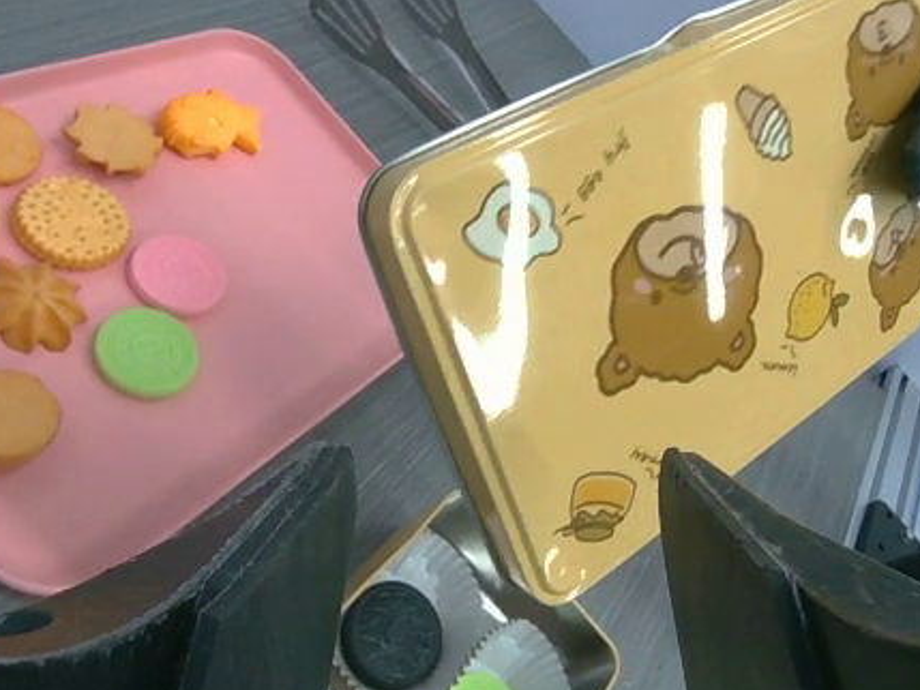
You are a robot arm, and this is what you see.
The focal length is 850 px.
- In an unmirrored copy of the camera image, which side of the yellow bear-printed tin lid would the black cookie appear on: left or right? Format: JSON
- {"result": "left"}
- Suppose a gust pushed the yellow bear-printed tin lid leftward in the camera's view. Would that bring it nearer to the black cookie side to side? Format: JSON
- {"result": "yes"}
- A robot ignoring depth compares the image sizes of the yellow bear-printed tin lid and the black cookie. Would it underestimate or overestimate the true size of the yellow bear-printed tin lid relative to the black cookie? Format: JSON
- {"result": "overestimate"}
- Does the yellow bear-printed tin lid miss out on being the less distant of it and the black cookie from the lens? Format: JSON
- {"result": "no"}
